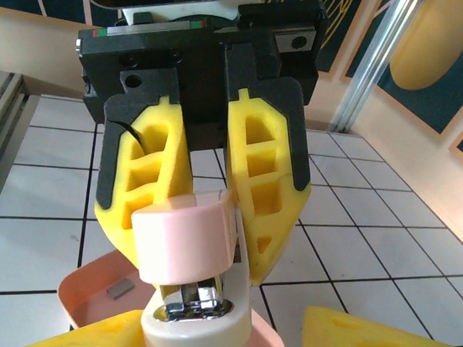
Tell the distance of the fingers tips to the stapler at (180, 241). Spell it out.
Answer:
four centimetres
